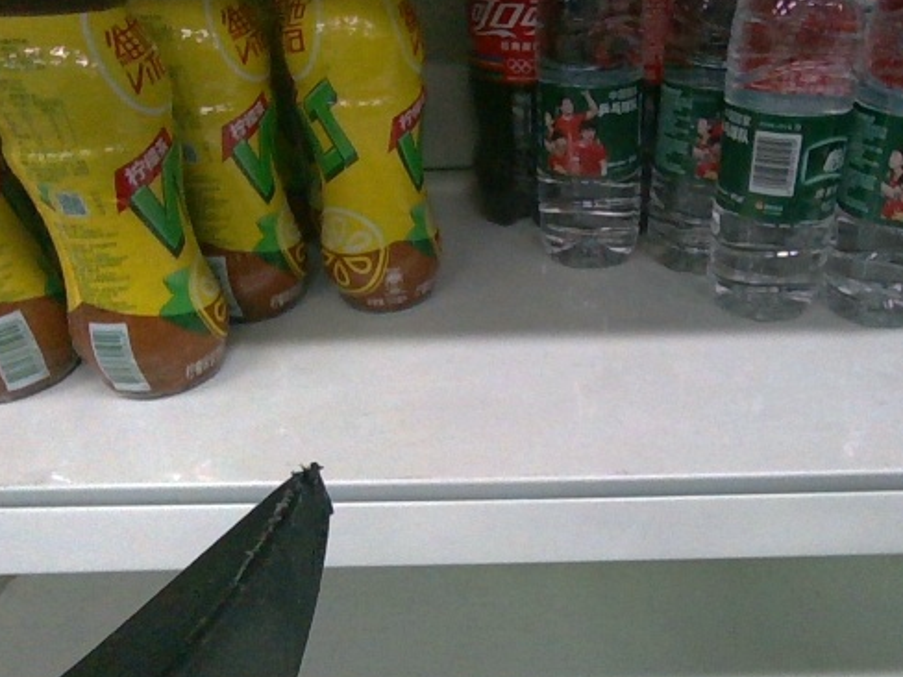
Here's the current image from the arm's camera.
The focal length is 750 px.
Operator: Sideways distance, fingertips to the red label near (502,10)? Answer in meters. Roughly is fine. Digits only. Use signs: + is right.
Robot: -0.04
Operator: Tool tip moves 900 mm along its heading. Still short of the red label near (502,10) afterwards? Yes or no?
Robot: no
